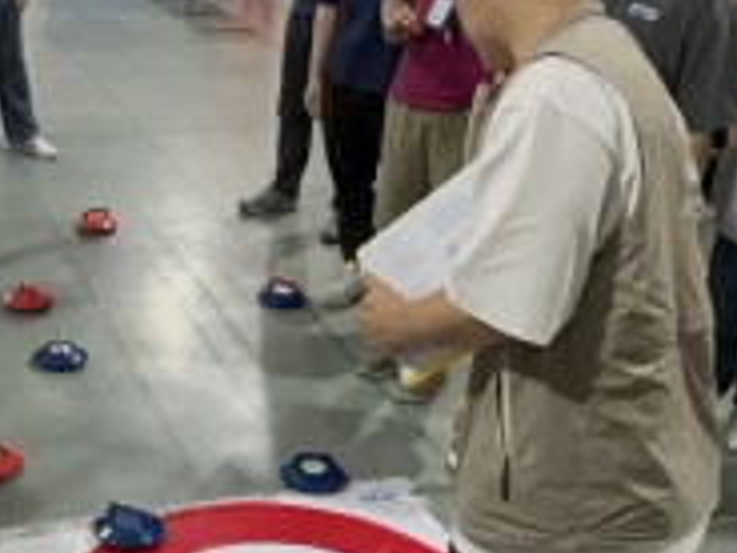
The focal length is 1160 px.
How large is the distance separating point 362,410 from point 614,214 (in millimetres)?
2414

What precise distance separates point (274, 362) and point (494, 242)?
8.89 ft

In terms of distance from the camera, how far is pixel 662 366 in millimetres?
1621

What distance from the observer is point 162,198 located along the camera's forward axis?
5.64 m

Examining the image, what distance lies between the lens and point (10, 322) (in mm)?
4176

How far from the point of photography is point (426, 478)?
11.5 feet

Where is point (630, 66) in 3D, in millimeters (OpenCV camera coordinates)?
(307, -255, 1538)

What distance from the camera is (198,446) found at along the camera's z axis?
11.5 ft

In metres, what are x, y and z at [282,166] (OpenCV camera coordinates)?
(-0.43, -0.51, 5.50)

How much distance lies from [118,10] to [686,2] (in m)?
8.09

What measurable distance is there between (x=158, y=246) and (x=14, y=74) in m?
1.60

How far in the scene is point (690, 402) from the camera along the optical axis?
172 cm

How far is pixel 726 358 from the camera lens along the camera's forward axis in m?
3.88

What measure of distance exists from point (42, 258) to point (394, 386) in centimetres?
172

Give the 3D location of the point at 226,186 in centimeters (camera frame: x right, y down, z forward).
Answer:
(-74, -46, 591)

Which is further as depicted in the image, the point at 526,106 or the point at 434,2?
the point at 434,2

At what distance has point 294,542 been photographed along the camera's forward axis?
3.08 meters

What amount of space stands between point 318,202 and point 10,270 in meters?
1.71

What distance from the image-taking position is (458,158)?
12.4 ft
